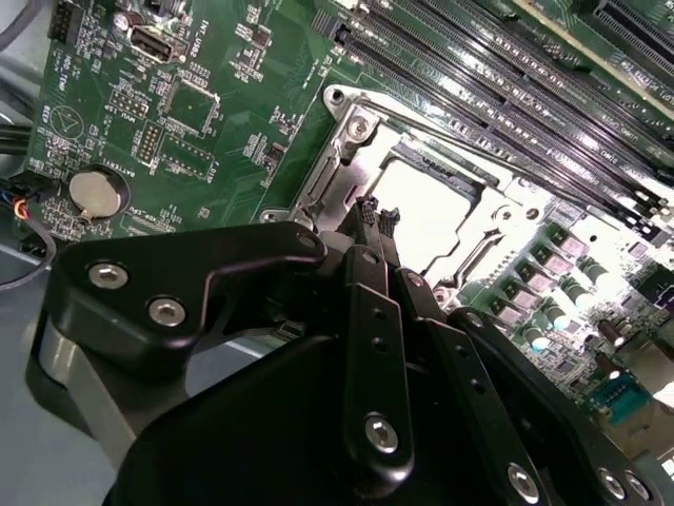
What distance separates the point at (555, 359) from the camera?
21cm.

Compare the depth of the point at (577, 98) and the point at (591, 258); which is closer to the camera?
The point at (577, 98).

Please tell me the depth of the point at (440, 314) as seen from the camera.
12cm.

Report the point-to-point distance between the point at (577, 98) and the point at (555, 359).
13cm.

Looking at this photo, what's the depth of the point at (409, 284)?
12cm.

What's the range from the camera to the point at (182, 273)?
8cm.

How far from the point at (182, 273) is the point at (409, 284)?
7cm.

